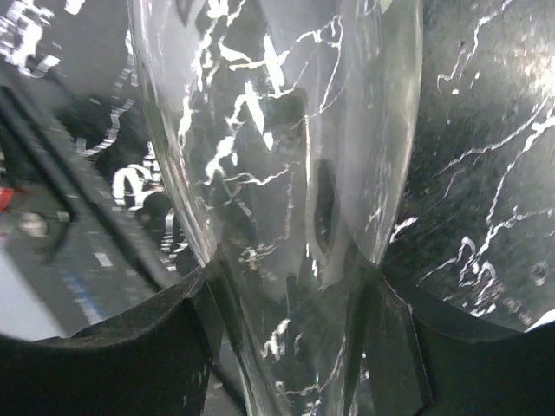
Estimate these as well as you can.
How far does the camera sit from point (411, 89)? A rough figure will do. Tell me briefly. 6 inches from the camera.
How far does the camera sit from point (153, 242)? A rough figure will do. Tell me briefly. 10 inches from the camera.
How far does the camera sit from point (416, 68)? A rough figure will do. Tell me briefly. 6 inches from the camera.
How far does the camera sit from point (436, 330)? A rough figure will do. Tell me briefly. 3 inches from the camera.
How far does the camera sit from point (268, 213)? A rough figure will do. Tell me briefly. 6 inches from the camera.
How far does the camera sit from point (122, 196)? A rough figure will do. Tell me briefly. 10 inches from the camera.
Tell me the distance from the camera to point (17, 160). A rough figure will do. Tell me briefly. 12 inches or so.
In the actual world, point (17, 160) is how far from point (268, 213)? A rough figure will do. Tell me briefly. 10 inches or so.
